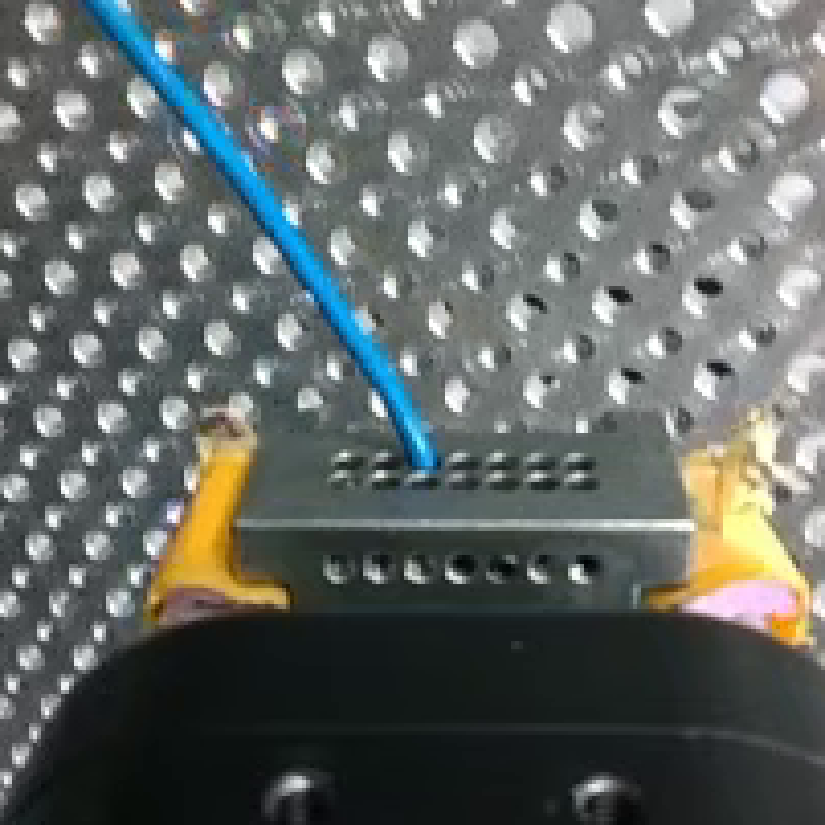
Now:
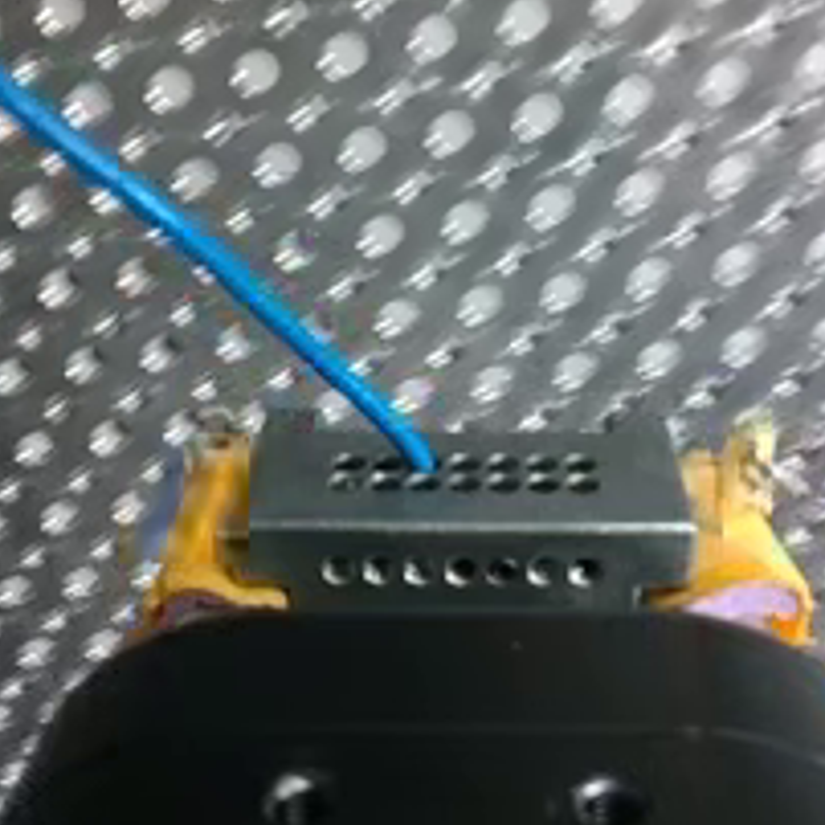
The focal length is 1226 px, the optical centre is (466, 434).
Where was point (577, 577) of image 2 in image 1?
moved
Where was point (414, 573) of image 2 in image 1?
moved
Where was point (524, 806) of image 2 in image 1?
on the gripper
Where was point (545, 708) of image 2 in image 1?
on the gripper
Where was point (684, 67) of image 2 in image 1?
out of view
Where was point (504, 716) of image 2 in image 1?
on the gripper
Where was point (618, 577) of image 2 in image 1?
moved
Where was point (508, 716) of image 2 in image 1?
on the gripper
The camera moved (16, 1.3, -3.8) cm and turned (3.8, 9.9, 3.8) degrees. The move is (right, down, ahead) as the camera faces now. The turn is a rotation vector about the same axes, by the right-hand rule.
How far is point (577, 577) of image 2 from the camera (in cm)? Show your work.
Match in image 1: it moved, so can't triangulate
Estimated depth ≈ 11.5 cm
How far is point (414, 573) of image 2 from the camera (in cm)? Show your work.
Match in image 1: it moved, so can't triangulate
Estimated depth ≈ 11.4 cm
